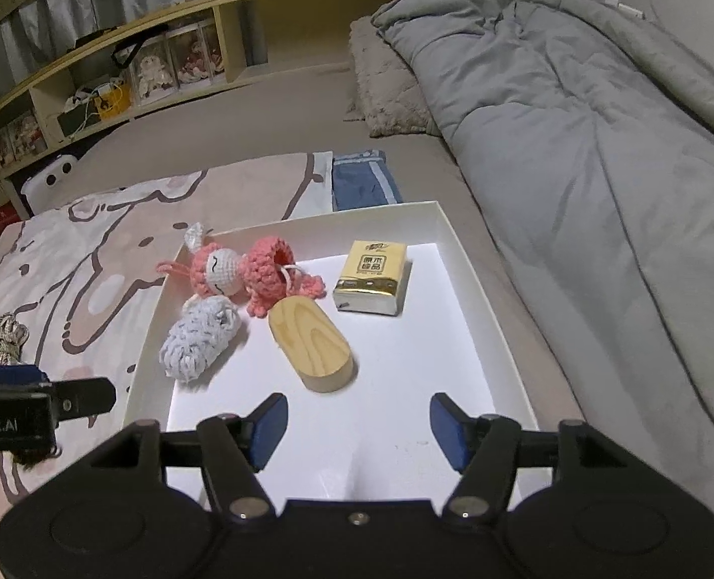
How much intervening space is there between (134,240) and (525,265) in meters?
0.482

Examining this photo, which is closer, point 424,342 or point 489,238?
point 424,342

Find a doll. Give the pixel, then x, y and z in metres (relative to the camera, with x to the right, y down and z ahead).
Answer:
(243,273), at (-0.101, -0.015, 0.323)

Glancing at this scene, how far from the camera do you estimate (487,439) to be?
3.03 inches

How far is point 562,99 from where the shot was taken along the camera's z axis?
40.3cm

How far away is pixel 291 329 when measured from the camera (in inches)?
11.26

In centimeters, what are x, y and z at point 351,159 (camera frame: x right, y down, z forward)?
(-0.9, -19.6, 54.0)

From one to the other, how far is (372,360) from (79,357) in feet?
1.011

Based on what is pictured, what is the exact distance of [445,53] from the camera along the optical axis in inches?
19.64

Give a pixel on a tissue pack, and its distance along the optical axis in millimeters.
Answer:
(371, 278), 312 millimeters

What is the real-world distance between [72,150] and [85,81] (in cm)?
31.4

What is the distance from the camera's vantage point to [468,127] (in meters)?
0.454

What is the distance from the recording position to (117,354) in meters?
0.312

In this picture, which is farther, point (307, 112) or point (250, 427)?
point (307, 112)

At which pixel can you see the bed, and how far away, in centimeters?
(253, 105), 77.8 centimeters

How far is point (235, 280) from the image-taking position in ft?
1.065

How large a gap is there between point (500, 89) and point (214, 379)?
0.499 metres

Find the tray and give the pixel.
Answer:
[479,280]

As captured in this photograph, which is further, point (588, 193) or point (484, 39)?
point (484, 39)

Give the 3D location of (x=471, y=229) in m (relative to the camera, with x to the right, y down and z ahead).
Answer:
(0.135, -0.072, 0.425)

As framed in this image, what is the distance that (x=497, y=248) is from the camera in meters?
0.391
